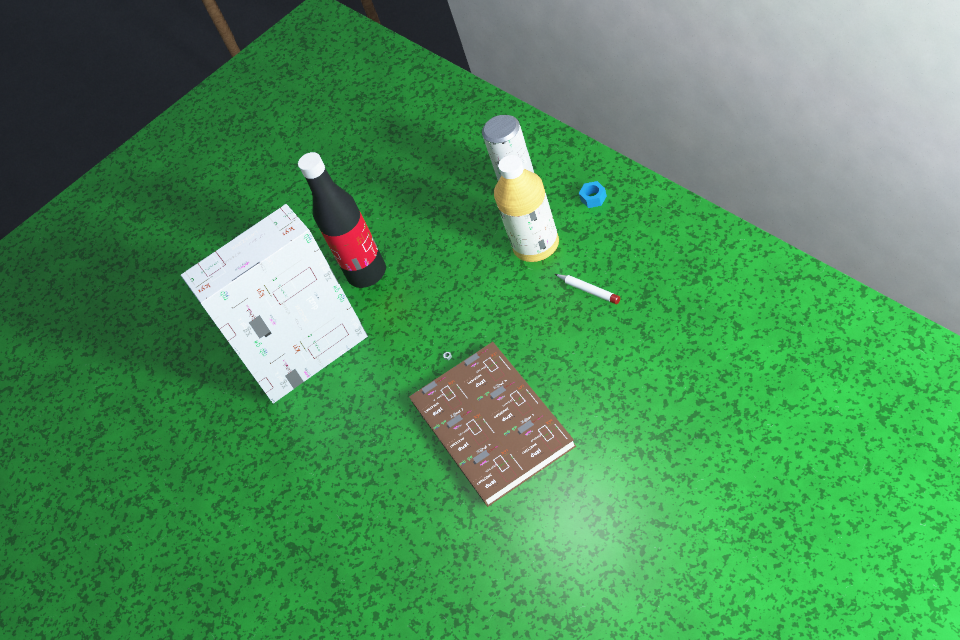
At what distance from the camera does the marker at column 590, row 288 appear (feet)? The depth is 5.1 ft.
Which of these is closer to the viewer: pixel column 763, row 562 or the nut at column 590, row 190? Pixel column 763, row 562 is nearer the lens.
Where along the depth axis is the bottle at column 342, row 225, counting from the camera (feet)? 5.1 ft.
